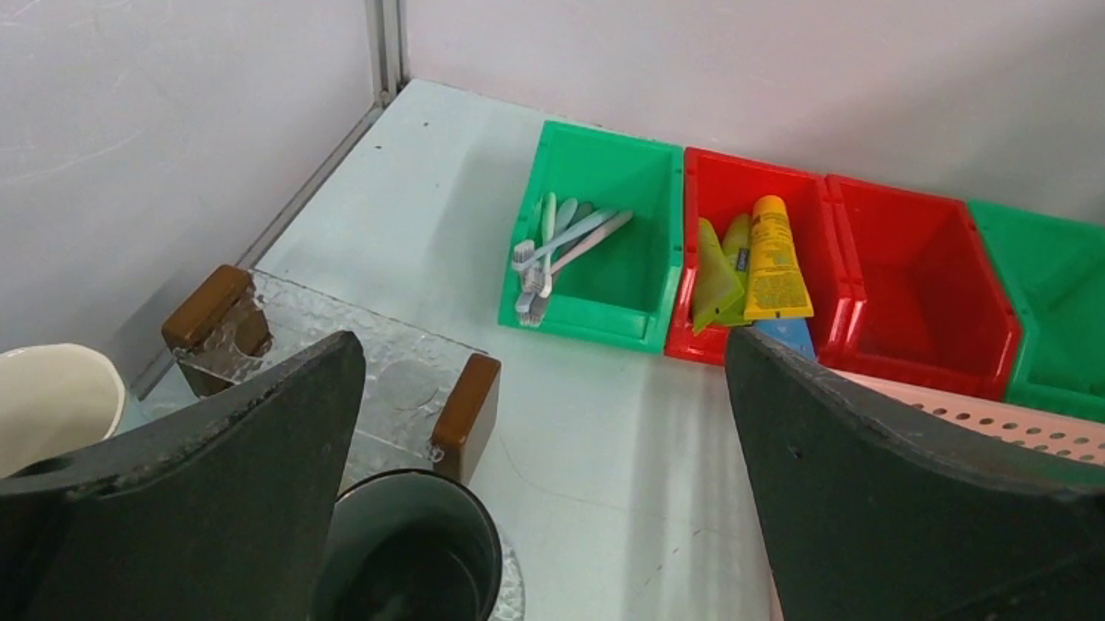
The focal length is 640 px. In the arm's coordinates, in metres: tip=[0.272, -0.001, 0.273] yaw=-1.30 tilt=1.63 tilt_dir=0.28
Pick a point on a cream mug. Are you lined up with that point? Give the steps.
Cream mug: pixel (14, 407)
Spot straight below the gripper: (503, 588)
Gap right in the picture ≈ -0.244 m
Gap up in the picture ≈ 0.074 m
Picture right, in the arm's axes = (cos(yaw), sin(yaw)) = (cos(-1.30), sin(-1.30)) = (0.267, -0.964)
Picture up, in the arm's axes = (-sin(yaw), cos(yaw)) = (0.964, 0.267)
Move = gap right * picture right + gap up * picture up = -0.244 * (0.267, -0.964) + 0.074 * (0.964, 0.267) = (0.006, 0.255) m
Target = tip + move = (0.272, -0.001) + (0.006, 0.255) = (0.278, 0.254) m
Length of the move = sqrt(0.006^2 + 0.255^2) = 0.255 m
Lined up (within 0.02 m)? 0.255 >= 0.02, so no
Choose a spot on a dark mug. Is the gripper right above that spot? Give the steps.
Dark mug: pixel (406, 555)
Spot straight below the gripper: (503, 588)
Gap right in the picture ≈ -0.053 m
Gap up in the picture ≈ 0.038 m
Picture right, in the arm's axes = (cos(yaw), sin(yaw)) = (cos(-1.30), sin(-1.30)) = (0.267, -0.964)
Picture up, in the arm's axes = (-sin(yaw), cos(yaw)) = (0.964, 0.267)
Move = gap right * picture right + gap up * picture up = -0.053 * (0.267, -0.964) + 0.038 * (0.964, 0.267) = (0.022, 0.061) m
Target = tip + move = (0.272, -0.001) + (0.022, 0.061) = (0.294, 0.060) m
Length of the move = sqrt(0.022^2 + 0.061^2) = 0.065 m
Lined up (within 0.02 m)? 0.065 >= 0.02, so no
